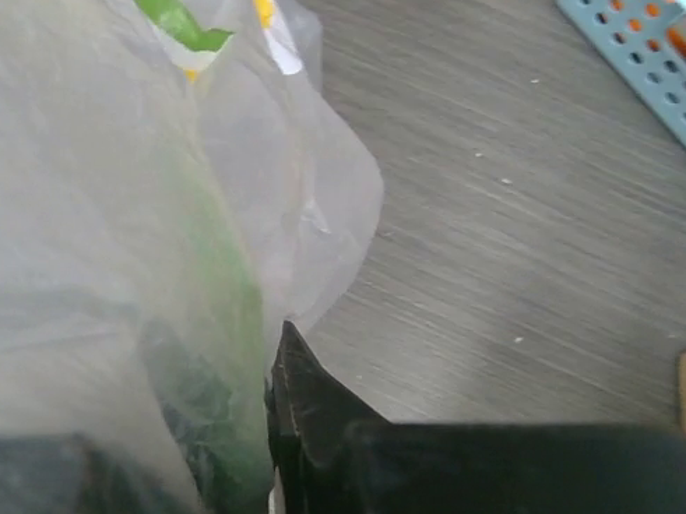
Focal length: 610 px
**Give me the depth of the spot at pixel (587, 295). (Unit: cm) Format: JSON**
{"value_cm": 36.2}

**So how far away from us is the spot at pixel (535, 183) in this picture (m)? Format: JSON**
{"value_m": 0.367}

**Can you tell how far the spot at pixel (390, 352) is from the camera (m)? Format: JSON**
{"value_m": 0.343}

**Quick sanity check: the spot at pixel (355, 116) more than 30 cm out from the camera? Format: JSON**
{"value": true}

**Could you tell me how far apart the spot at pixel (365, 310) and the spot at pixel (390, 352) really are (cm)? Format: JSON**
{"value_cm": 2.7}

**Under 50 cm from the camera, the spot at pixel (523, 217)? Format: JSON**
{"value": true}

